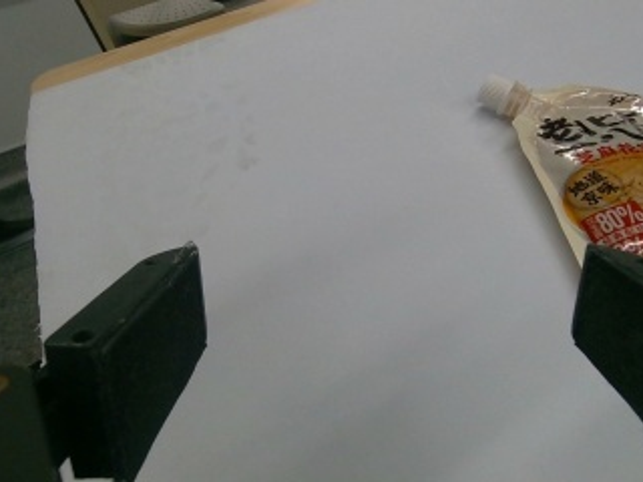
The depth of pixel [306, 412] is 6.4 inches.
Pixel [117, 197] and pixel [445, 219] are 7.2 inches apart.
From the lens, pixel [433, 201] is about 8.6 inches away.
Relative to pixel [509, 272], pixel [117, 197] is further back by 2.7 inches.
